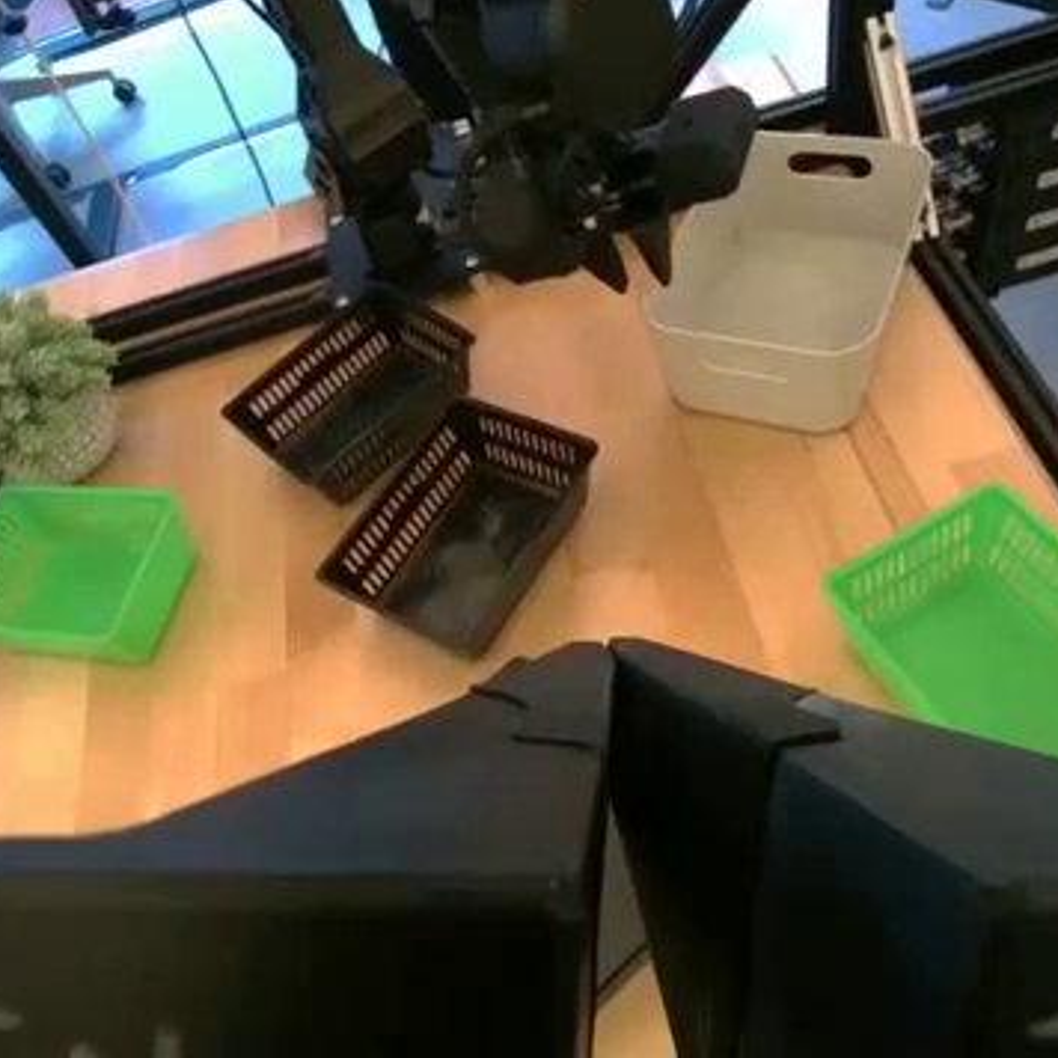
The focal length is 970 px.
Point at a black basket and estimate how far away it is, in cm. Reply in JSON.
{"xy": [438, 557], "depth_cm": 64.1}
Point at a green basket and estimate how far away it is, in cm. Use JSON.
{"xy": [69, 572], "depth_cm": 70.7}
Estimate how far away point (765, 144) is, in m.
0.700
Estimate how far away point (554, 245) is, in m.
0.502
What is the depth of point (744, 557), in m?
0.597
